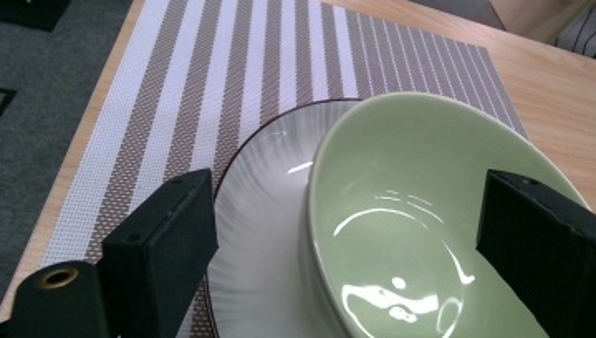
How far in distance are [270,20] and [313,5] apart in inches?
1.98

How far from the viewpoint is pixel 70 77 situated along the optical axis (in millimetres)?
968

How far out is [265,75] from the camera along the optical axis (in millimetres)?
235

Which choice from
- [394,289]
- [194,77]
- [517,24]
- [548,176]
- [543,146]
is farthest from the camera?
[517,24]

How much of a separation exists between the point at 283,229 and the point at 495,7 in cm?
236.3

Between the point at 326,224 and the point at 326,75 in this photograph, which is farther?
the point at 326,75

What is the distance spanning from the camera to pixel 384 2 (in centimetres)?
33.5

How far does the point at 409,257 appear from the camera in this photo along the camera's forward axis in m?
0.177

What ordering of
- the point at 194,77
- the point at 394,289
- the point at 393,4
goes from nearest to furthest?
the point at 394,289 → the point at 194,77 → the point at 393,4

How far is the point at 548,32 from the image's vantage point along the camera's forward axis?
1.647m

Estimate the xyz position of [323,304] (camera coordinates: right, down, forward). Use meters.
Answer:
(0.007, 0.037, 0.098)

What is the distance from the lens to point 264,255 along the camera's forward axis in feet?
0.523

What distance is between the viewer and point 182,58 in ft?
0.733

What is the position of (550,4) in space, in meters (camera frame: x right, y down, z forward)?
(1.214, -0.792, 1.653)

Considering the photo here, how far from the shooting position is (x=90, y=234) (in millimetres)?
154

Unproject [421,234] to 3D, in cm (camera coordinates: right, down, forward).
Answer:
(6.3, 3.3, 17.9)

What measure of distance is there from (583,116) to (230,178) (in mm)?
352

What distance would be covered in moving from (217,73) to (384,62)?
13.4cm

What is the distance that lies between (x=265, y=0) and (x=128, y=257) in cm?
26.4

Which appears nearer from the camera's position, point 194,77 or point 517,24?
point 194,77

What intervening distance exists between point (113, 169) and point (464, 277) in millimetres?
177

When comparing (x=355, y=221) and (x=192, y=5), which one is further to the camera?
(x=192, y=5)

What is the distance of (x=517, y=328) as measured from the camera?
0.147 m
